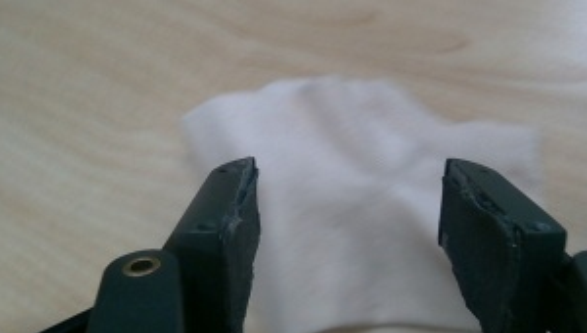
From the camera, how far is the point at (218,275) in inches? A rough figure will do.
=> 3in
Is the point at (225,16) further away from the camera than the point at (229,194)? Yes or no?
=> yes
The point at (582,271) or the point at (431,281): which one is farther away from the camera?
=> the point at (431,281)
What's the straight distance from the point at (169,6) over to the point at (582,271) in inches? A rough figure will do.
=> 8in
Estimate the distance between the camera and the point at (118,104). Measure in inches. A rough figure will do.
=> 8in
Could you estimate how far the point at (169,6) is from the camera in inches? A rough figure will do.
=> 9in
